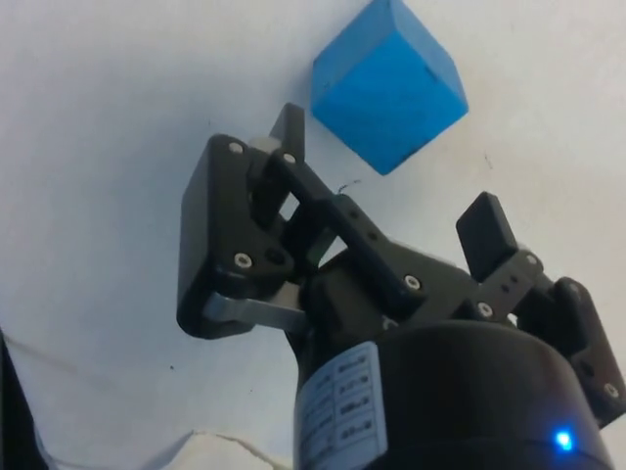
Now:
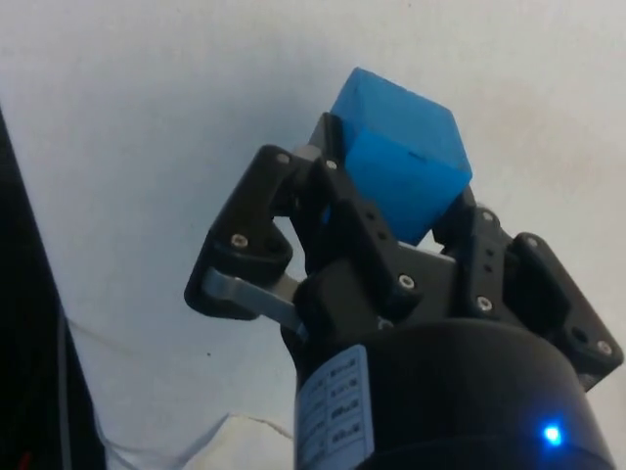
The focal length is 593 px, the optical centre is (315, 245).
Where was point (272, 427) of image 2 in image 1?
[244, 446]
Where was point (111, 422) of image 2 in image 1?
[55, 438]
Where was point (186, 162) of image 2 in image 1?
[149, 146]
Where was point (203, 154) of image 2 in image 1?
[172, 137]
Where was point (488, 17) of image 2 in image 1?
out of view
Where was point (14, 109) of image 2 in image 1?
out of view
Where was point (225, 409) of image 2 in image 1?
[189, 427]
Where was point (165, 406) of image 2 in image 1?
[119, 423]
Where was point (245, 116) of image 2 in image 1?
[227, 91]
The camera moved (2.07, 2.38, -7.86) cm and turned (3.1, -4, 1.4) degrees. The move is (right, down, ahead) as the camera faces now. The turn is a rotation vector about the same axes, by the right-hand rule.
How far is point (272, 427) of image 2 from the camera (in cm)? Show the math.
Same point in image 1: (244, 446)
Lens distortion: small
With the camera's turn undone = (244, 446) rotated by (-3.1, 4, -1.4) degrees = (290, 482)
Shift in y = 482 − 427 = 55 px
Pixels from centre = 482 − 245 = 237 px
Depth = (focal length × move down − pixels from centre × move ahead) / shift = (593 × 2.38 − 237 × (-7.86)) / 55 = (1411.34 − (-1862.82)) / 55 = 3274.16 / 55 = 59.5 cm
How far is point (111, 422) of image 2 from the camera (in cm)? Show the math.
Same point in image 1: (55, 438)
Lens distortion: small
With the camera's turn undone = (55, 438) rotated by (-3.1, 4, -1.4) degrees = (104, 474)
Shift in y = 474 − 422 = 52 px
Pixels from centre = 474 − 245 = 229 px
Depth = (focal length × move down − pixels from centre × move ahead) / shift = (593 × 2.38 − 229 × (-7.86)) / 52 = (1411.34 − (-1799.94)) / 52 = 3211.28 / 52 = 61.8 cm
